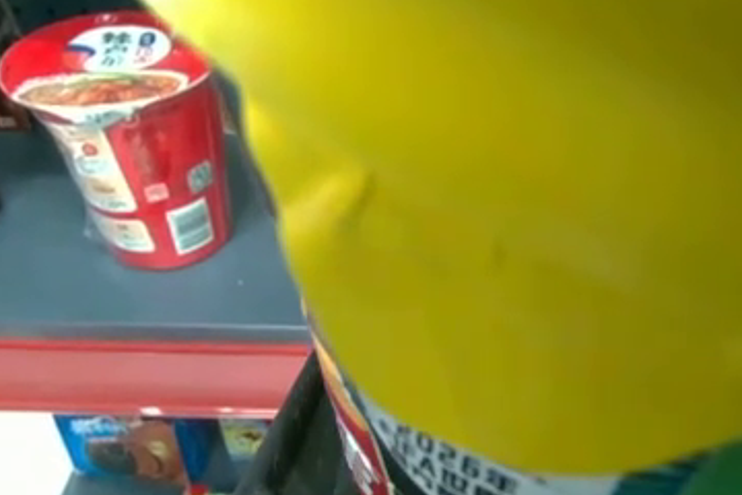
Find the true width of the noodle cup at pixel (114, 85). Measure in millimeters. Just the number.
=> 78
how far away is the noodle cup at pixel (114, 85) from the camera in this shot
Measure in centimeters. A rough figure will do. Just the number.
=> 29
